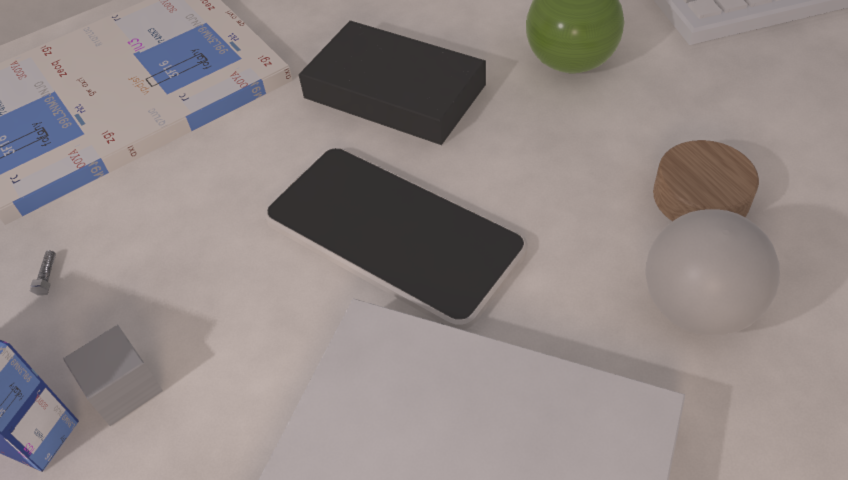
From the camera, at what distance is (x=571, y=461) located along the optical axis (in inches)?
13.32

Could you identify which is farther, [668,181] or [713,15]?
[713,15]

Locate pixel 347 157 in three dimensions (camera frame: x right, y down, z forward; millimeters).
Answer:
(-47, -50, 484)

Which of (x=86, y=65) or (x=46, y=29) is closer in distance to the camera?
(x=86, y=65)

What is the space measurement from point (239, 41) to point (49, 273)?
20.8 cm

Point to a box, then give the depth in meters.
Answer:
[394,81], 0.504 meters

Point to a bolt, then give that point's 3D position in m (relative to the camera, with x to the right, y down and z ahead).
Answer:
(43, 275), at (-0.212, 0.020, 0.442)

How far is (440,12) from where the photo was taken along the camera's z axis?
583 mm

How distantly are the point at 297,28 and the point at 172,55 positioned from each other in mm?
91

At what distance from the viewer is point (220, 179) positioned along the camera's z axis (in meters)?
0.490

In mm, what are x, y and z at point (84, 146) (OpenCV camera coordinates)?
(-212, -59, 497)

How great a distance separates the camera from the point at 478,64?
0.510 meters

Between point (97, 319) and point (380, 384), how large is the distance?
0.170m

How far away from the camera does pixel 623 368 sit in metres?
0.392

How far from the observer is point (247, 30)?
1.844ft

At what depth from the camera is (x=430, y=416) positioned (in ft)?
1.166

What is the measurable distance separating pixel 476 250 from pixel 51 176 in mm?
263

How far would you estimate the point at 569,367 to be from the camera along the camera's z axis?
14.42 inches

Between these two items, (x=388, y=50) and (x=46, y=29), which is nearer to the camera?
(x=388, y=50)
